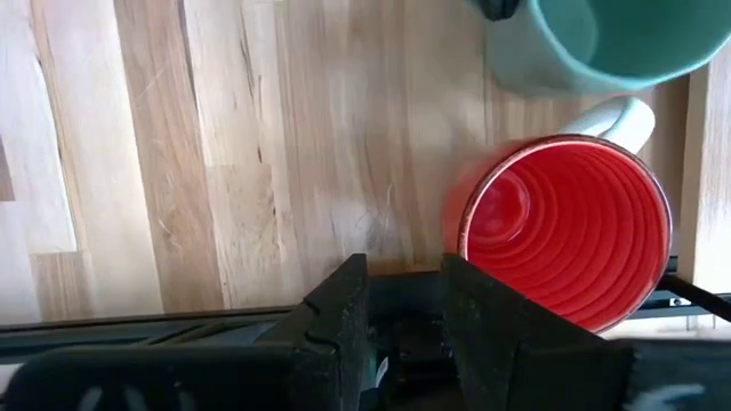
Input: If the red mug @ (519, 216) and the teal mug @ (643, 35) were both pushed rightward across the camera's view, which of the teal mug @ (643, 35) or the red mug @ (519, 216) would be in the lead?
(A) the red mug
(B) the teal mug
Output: (B) the teal mug
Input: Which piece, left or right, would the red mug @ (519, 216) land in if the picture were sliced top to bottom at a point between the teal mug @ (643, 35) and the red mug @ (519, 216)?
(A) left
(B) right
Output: (A) left
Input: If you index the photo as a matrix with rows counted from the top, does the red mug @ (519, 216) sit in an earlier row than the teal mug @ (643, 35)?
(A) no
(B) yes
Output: (A) no
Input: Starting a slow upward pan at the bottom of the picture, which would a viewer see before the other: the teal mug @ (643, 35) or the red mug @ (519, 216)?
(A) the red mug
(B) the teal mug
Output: (A) the red mug
